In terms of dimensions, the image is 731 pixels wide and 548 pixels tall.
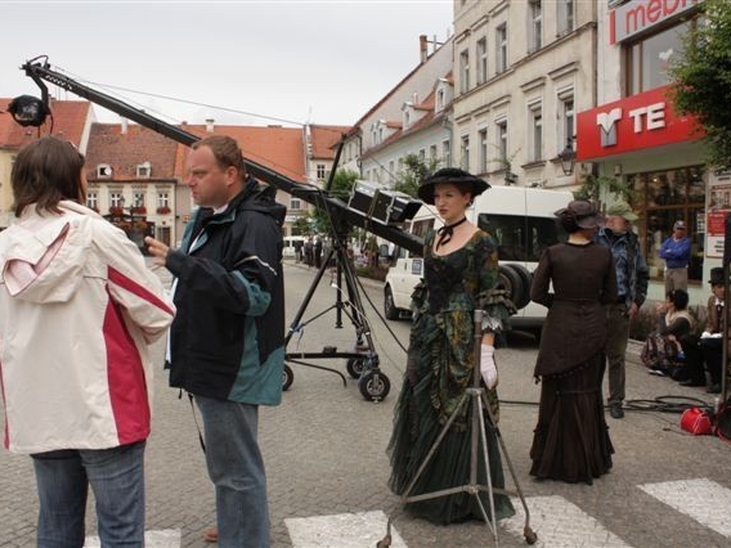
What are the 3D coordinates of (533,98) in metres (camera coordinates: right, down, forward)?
(5.26, -5.50, 21.89)

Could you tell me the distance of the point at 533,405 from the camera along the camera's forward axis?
696cm

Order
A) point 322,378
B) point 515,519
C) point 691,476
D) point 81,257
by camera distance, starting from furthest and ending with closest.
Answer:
point 322,378 > point 691,476 > point 515,519 > point 81,257

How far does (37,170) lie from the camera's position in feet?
7.47

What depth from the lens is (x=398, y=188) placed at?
963 inches

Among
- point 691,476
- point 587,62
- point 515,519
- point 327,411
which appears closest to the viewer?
point 515,519

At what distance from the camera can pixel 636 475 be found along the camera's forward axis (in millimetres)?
4806

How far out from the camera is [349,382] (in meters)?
8.22

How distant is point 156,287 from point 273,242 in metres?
0.56

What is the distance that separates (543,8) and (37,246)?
849 inches

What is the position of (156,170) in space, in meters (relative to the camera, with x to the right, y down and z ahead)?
(-20.49, -10.15, 69.20)

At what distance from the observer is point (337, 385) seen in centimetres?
805

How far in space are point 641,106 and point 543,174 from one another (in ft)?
20.8

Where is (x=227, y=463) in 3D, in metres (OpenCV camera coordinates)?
(-0.56, 0.77, 2.86)

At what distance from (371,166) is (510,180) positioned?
25.4 m

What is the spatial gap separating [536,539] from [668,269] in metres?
11.2

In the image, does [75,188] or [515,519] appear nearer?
[75,188]

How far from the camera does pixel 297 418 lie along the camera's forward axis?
6497 mm

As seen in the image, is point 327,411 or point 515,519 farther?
point 327,411

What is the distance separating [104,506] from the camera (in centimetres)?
232

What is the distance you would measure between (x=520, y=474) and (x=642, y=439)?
1.49 meters

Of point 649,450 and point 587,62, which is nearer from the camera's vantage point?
point 649,450

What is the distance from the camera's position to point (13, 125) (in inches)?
2658
